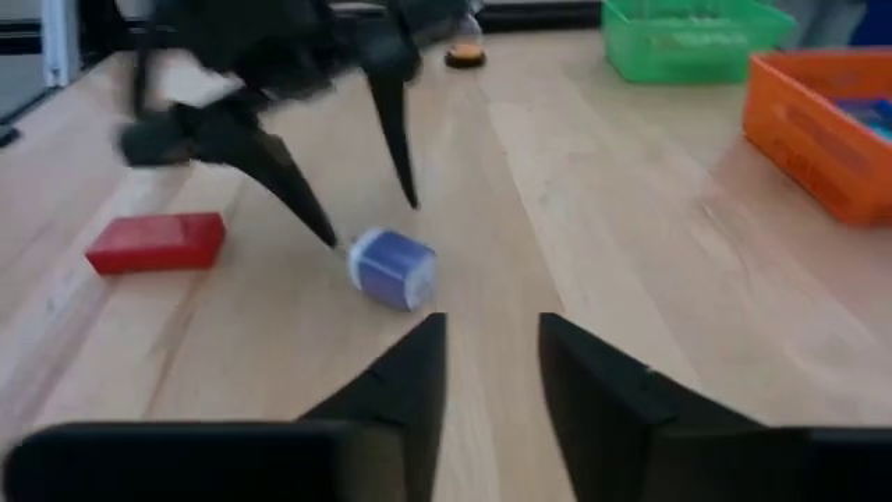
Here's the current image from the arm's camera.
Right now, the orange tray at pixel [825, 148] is 28.9 cm from the gripper tips.
